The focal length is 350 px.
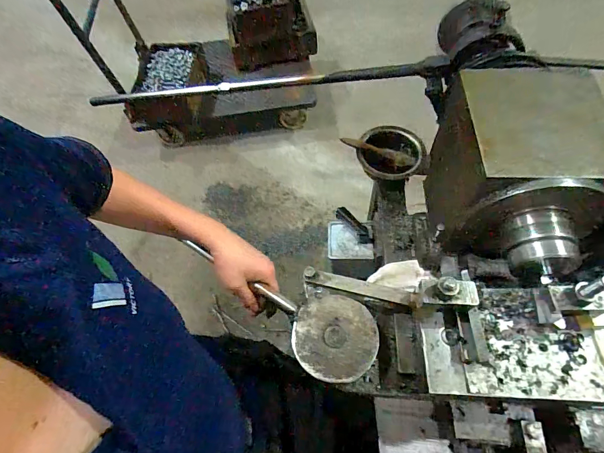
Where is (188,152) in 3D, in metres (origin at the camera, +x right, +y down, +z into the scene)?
(-0.541, -0.354, 1.673)

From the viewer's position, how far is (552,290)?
35.3 centimetres

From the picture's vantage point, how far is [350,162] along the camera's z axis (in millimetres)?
1623

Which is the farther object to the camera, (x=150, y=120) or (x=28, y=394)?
(x=150, y=120)

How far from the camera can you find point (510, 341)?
14.44 inches

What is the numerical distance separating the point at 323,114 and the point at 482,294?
1.33 meters

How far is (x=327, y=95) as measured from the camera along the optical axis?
4.858 feet

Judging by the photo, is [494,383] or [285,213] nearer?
[494,383]

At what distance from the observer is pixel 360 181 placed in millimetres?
1678

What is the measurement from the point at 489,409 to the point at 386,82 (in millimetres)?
1151

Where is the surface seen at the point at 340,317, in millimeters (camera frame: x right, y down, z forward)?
(45, 109, 419)

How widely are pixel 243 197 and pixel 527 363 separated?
54.17 inches

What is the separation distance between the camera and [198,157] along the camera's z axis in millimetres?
1670

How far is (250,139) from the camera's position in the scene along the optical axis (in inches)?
67.65

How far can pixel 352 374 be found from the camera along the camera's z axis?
0.39 m

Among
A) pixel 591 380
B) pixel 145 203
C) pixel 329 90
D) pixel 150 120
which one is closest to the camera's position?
pixel 591 380

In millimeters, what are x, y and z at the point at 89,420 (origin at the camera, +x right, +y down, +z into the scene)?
(-121, 110, 199)

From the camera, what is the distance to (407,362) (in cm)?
40.1

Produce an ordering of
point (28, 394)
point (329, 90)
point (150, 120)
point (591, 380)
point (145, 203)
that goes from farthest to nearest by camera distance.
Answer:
point (150, 120)
point (329, 90)
point (145, 203)
point (591, 380)
point (28, 394)

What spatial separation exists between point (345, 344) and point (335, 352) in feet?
0.05

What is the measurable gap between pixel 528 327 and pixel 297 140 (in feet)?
4.67

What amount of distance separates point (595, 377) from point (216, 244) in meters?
0.43

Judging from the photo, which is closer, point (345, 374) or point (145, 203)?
point (345, 374)
